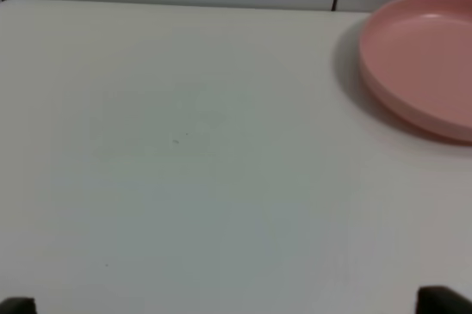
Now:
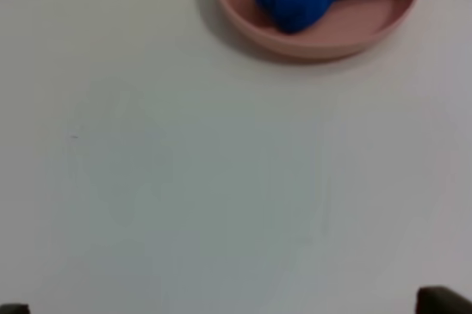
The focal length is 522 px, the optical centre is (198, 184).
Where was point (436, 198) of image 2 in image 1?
out of view
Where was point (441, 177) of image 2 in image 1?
out of view
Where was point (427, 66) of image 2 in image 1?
out of view
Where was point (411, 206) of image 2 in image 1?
out of view
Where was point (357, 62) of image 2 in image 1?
out of view
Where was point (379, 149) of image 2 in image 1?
out of view
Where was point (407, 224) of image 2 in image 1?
out of view
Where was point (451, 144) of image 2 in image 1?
out of view
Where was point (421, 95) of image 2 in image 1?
out of view
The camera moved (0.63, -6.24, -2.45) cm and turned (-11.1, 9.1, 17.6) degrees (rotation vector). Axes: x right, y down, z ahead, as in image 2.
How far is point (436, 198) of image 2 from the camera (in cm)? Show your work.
In image 1: out of view, so can't triangulate
Depth ≈ 38.9 cm
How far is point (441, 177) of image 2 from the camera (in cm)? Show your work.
In image 1: out of view, so can't triangulate
Depth ≈ 39.7 cm
